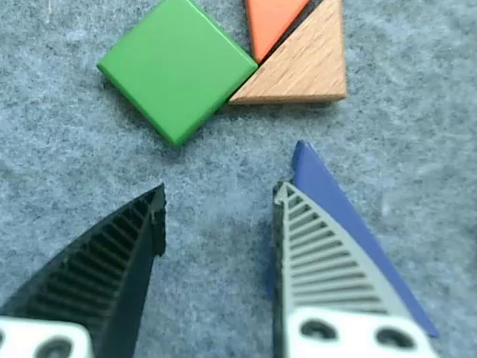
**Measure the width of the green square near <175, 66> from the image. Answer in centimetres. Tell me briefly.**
The estimated width of the green square near <175, 66> is 3.4cm.

